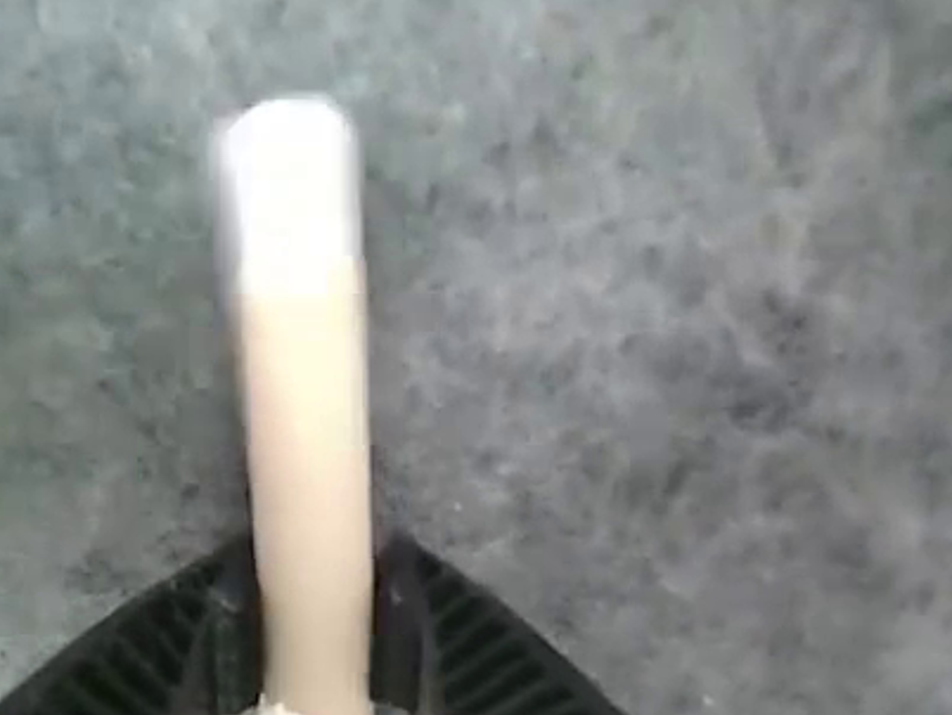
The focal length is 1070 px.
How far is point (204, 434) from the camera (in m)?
0.148
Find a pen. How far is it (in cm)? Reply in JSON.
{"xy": [297, 408], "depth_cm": 12.6}
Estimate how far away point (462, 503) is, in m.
0.149
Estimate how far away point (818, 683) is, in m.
0.154
